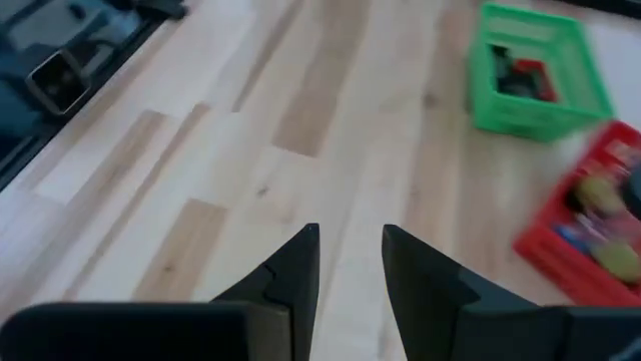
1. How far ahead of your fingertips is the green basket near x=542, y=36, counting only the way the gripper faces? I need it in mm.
317
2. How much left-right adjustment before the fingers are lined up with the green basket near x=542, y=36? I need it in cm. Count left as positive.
-25
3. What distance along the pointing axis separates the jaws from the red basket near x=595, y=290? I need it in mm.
91
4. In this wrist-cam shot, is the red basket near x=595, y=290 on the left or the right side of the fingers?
right
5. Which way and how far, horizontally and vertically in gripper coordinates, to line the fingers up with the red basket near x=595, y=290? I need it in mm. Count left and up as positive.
[-183, -96]
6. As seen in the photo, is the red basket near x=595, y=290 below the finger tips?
yes
